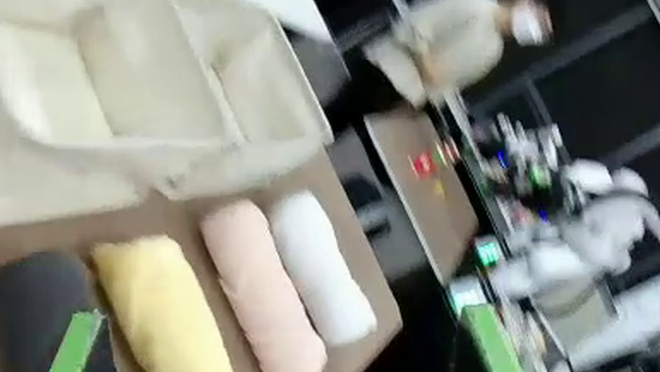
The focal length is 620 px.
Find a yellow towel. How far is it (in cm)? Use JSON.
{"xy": [146, 275], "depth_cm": 51.8}
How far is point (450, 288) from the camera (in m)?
1.96
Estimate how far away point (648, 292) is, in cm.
326.2
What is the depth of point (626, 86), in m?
3.46
